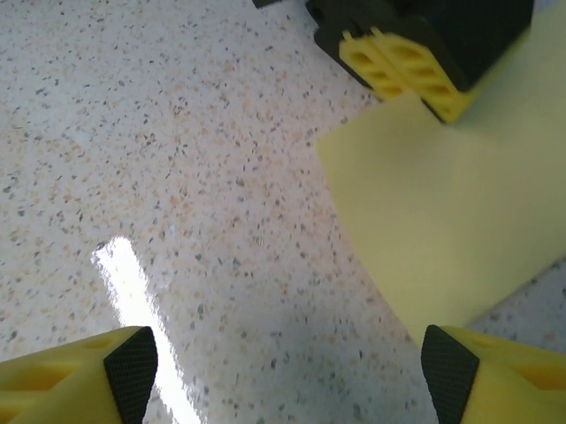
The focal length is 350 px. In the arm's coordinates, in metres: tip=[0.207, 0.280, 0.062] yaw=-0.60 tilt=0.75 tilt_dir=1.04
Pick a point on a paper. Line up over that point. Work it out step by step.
Paper: at (442, 202)
Where the gripper would land: (298, 334)
Error right in the picture ≈ 0.066 m
Error up in the picture ≈ 0.055 m
Picture right, in the arm's axes = (cos(yaw), sin(yaw)) = (cos(-0.60), sin(-0.60)) = (0.825, -0.565)
Picture up, in the arm's axes = (-sin(yaw), cos(yaw)) = (0.565, 0.825)
Move = error right · picture right + error up · picture up = 0.066 · (0.825, -0.565) + 0.055 · (0.565, 0.825) = (0.086, 0.008) m
Goal = tip + move = (0.207, 0.280) + (0.086, 0.008) = (0.293, 0.288) m
Length of the move = √(0.086² + 0.008²) = 0.086 m
Lined up before moving (within 0.02 m)? 0.086 ≥ 0.02, so no
